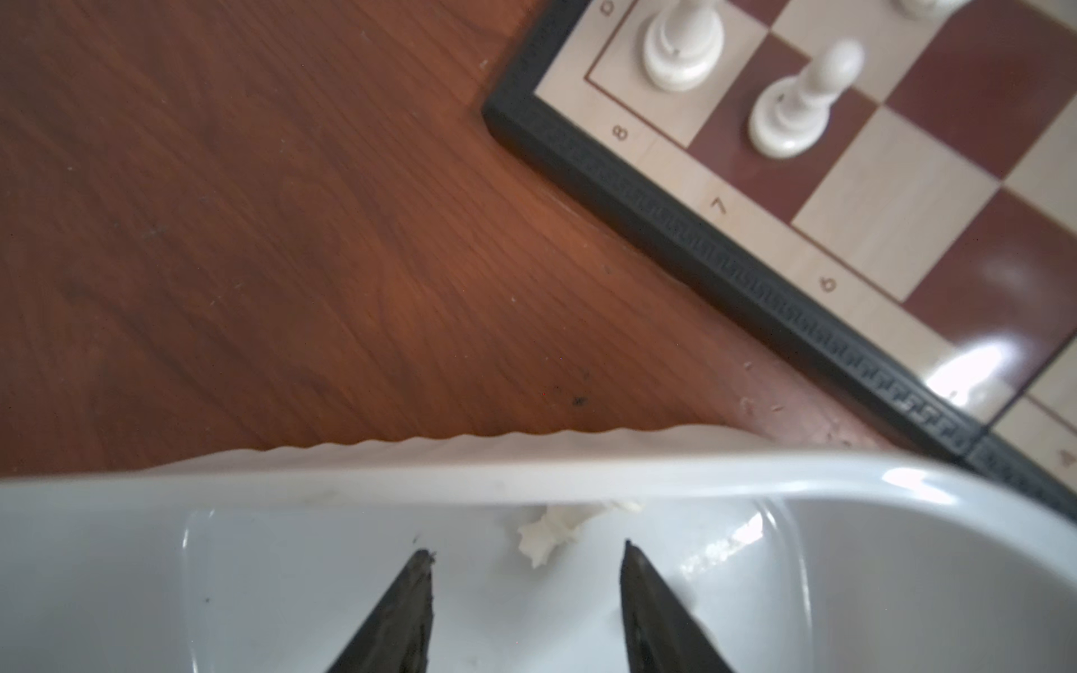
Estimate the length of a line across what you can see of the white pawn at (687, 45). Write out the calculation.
True size ≈ 1.8 cm
Opposite edges: (643, 45), (723, 45)
Apparent size = 723 − 643 = 80 px
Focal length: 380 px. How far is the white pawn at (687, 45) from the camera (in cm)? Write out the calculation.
Depth = focal length × true size ÷ apparent size = 380 × 1.8 ÷ 80 = 8.6 cm
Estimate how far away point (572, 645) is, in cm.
12.2
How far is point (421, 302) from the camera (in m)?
0.127
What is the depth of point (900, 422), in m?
0.093
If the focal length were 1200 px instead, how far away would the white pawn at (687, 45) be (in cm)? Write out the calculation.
Depth = focal length × true size ÷ apparent size = 1200 × 1.8 ÷ 80 = 27.0 cm
